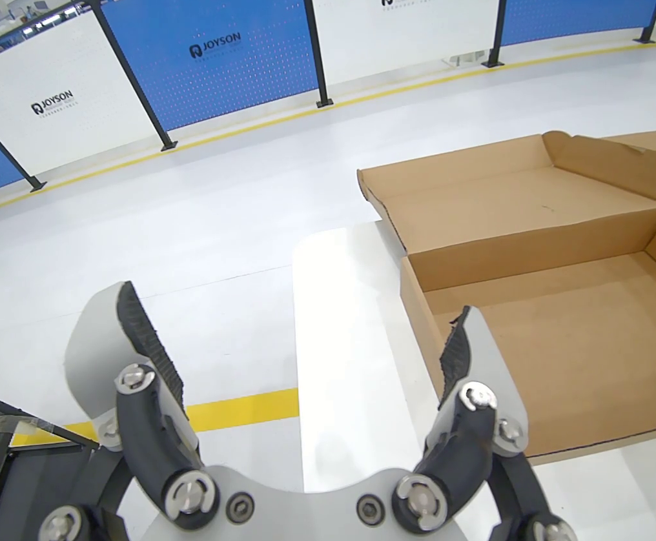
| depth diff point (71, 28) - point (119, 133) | -1.9 feet |
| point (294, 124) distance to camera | 8.7 feet |
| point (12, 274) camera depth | 5.9 feet |
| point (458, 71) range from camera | 9.2 feet |
